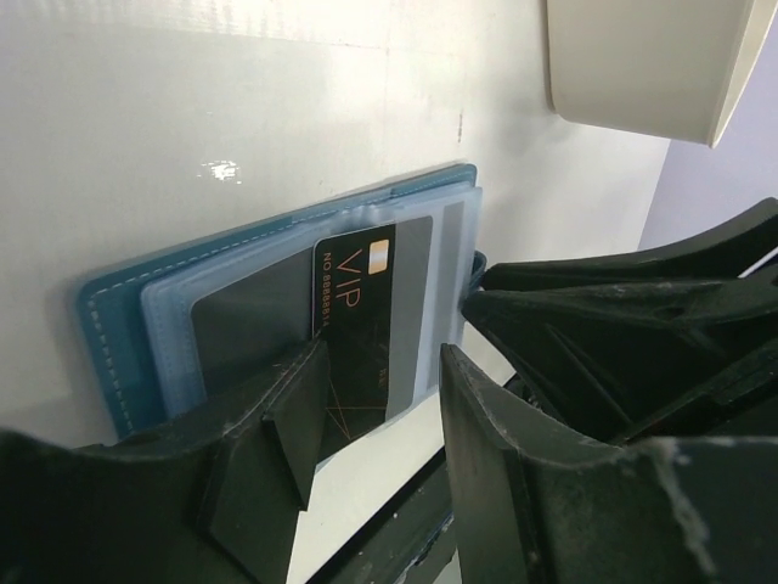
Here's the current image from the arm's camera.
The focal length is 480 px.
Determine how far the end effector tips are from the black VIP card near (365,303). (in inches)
0.8

